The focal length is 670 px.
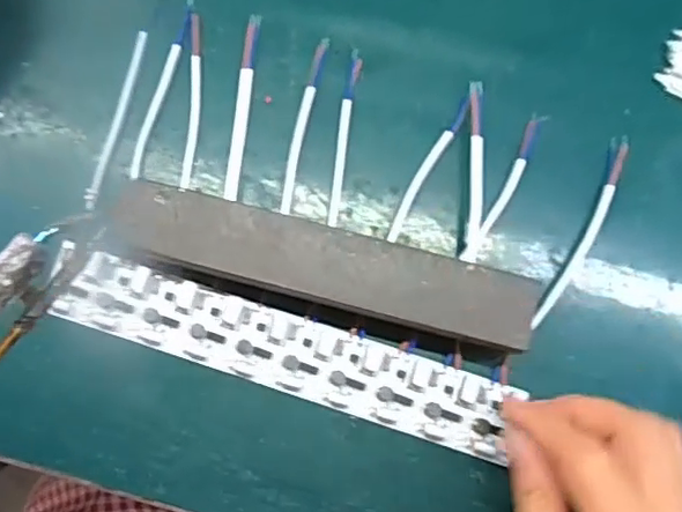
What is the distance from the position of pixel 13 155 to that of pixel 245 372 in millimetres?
164

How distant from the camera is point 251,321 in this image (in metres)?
0.330

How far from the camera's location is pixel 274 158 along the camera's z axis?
34.8cm

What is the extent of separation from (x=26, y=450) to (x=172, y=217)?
5.30 inches

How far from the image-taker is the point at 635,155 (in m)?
0.386

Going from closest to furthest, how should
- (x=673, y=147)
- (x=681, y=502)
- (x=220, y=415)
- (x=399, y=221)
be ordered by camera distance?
(x=681, y=502)
(x=220, y=415)
(x=399, y=221)
(x=673, y=147)

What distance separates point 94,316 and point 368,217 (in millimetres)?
147

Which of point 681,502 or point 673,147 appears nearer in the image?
point 681,502

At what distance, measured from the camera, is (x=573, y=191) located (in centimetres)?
37.4

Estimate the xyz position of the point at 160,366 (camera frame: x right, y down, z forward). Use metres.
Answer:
(-0.091, 0.055, 0.316)

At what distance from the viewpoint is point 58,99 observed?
334 mm

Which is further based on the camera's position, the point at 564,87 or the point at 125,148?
the point at 564,87

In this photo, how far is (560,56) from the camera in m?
0.385

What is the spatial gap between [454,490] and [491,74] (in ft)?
0.697

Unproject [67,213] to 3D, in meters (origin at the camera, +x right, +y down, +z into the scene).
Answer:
(-0.140, -0.022, 0.322)

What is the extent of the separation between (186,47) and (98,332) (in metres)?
0.155

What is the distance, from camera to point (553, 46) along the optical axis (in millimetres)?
386

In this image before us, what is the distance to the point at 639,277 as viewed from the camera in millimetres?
372

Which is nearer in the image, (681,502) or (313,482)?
(681,502)

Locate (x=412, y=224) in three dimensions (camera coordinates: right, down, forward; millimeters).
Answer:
(32, -14, 355)

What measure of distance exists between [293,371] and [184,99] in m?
0.151

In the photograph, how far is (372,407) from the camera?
1.094ft

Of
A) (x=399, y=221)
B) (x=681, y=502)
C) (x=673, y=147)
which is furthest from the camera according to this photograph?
(x=673, y=147)
